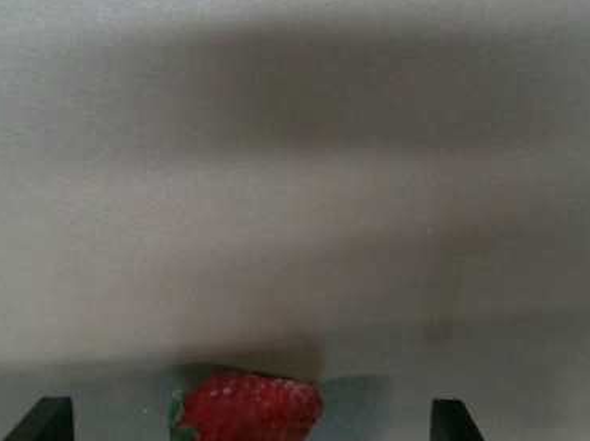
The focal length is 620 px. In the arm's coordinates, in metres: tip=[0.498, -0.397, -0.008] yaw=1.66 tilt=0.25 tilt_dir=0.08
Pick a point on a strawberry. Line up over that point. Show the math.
Strawberry: pixel (244, 437)
Where the gripper would land: (253, 413)
Offset right in the picture ≈ -0.001 m
Offset up in the picture ≈ 0.011 m, ignoring height (the point only appears below the landing spot because of the viewpoint)
Picture right, in the arm's axes = (cos(yaw), sin(yaw)) = (cos(1.66), sin(1.66)) = (-0.089, 0.996)
Picture up, in the arm's axes = (-sin(yaw), cos(yaw)) = (-0.996, -0.089)
Move = offset right × picture right + offset up × picture up = -0.001 × (-0.089, 0.996) + 0.011 × (-0.996, -0.089) = (-0.011, -0.002) m
New position = tip + move = (0.498, -0.397) + (-0.011, -0.002) = (0.487, -0.399) m
Length of the move = √((-0.011)² + (-0.002)²) = 0.011 m
Lined up before the move (within 0.02 m)? 0.011 < 0.02, so yes
